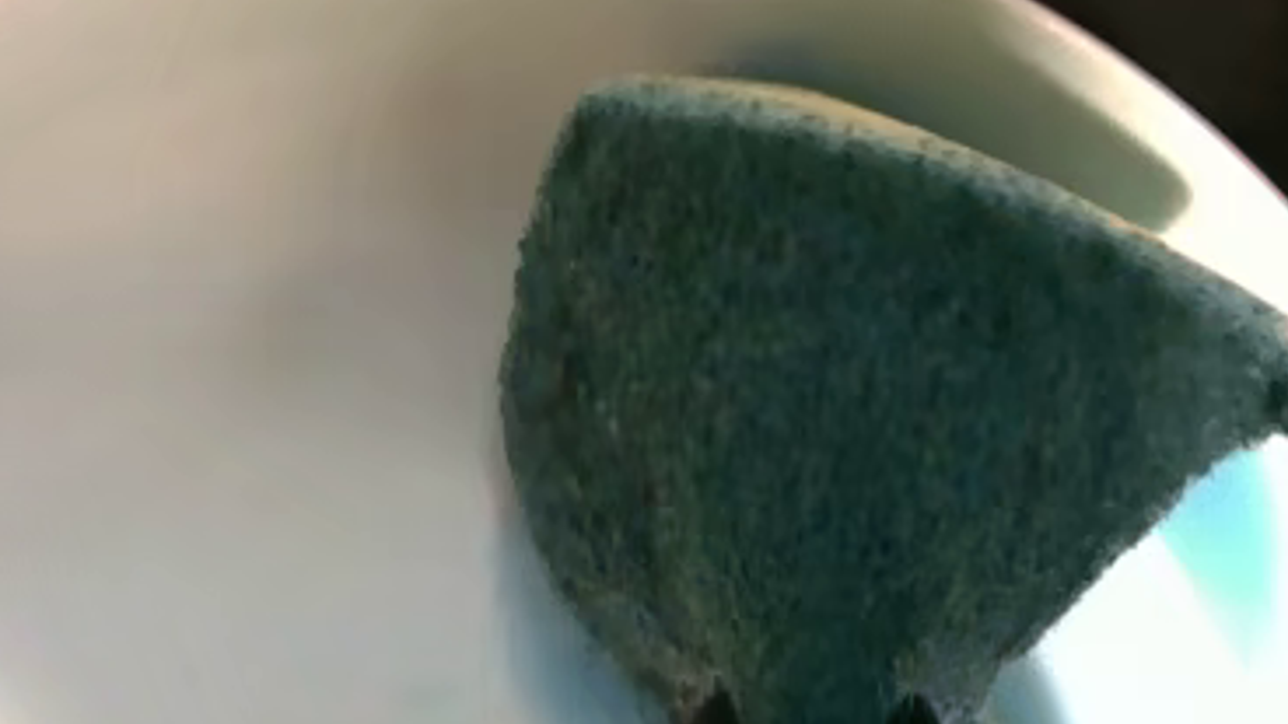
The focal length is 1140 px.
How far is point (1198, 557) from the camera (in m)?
0.124
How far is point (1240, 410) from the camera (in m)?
0.089
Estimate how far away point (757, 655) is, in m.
0.081
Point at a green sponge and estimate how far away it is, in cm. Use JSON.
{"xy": [876, 382], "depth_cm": 8.3}
